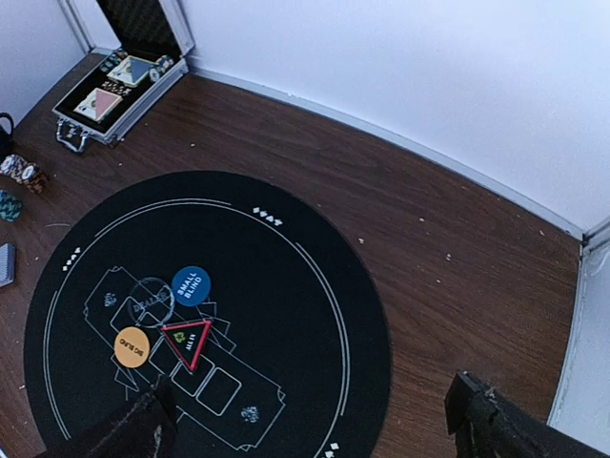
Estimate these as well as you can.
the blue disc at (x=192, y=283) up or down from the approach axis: Down.
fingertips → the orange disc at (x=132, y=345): 12.6 inches.
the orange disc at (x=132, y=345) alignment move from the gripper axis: Left by 8.2 inches / down by 6.6 inches.
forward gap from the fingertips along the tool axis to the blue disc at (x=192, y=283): 9.3 inches.
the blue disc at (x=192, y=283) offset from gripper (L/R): Left by 5.5 inches.
